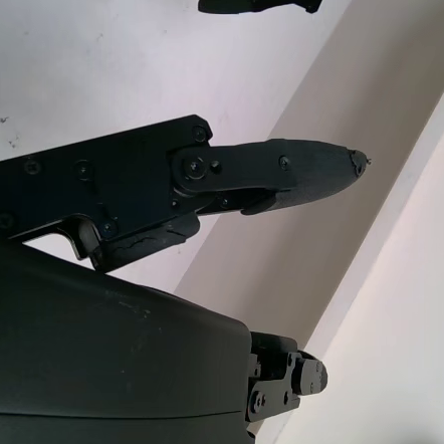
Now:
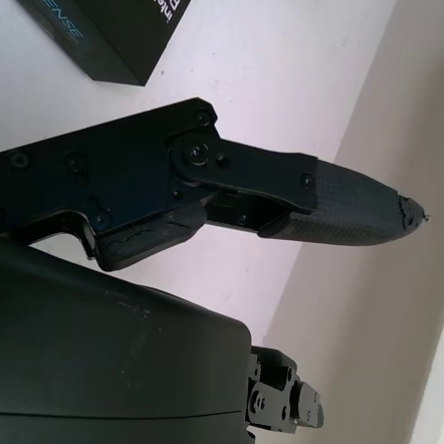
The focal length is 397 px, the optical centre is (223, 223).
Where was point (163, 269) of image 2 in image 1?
hidden
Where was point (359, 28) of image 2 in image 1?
out of view
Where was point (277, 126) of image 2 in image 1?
[239, 63]
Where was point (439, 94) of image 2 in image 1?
[399, 63]
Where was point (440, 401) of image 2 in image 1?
[333, 328]
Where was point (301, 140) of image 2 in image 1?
[261, 81]
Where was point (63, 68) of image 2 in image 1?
out of view
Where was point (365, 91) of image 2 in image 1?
[332, 45]
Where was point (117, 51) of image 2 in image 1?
out of view
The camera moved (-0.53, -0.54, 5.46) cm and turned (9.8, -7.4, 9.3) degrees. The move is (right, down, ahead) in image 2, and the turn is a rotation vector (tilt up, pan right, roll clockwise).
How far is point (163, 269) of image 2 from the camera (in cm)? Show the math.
Match in image 1: hidden, so can't triangulate
Estimated depth ≈ 36.3 cm
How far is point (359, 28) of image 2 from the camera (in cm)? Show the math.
Match in image 1: out of view, so can't triangulate
Estimated depth ≈ 75.3 cm
